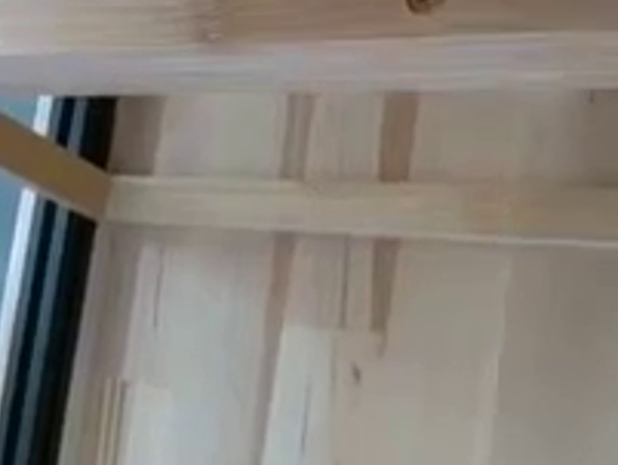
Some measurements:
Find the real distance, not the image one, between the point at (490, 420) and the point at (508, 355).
Around 2.4 cm.
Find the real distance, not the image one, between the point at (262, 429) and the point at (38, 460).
Around 10.2 cm.
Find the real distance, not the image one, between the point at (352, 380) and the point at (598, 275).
Around 9.8 cm.
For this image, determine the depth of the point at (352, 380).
Around 37.6 cm.
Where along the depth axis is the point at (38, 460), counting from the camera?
Around 41.3 cm.
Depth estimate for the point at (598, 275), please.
Around 35.2 cm.
